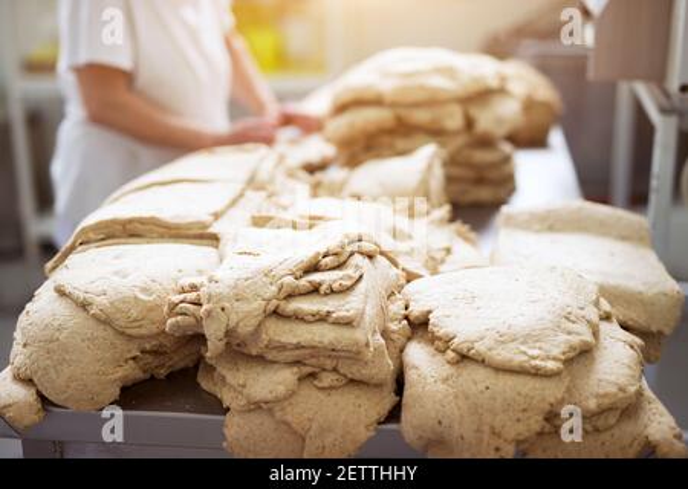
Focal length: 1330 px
Query: Do you know how wide the pile of dough at column 298, row 338 is (feet)? Number only.
Result: 1.1
Query: How distant is the dough at column 286, row 278 from the large piece of dough at column 156, row 216 (feet)? Number only.
Result: 1.5
Query: Please compare the pile of dough at column 298, row 338 and the large piece of dough at column 156, row 216 and say which is nearer to the camera.
Result: pile of dough
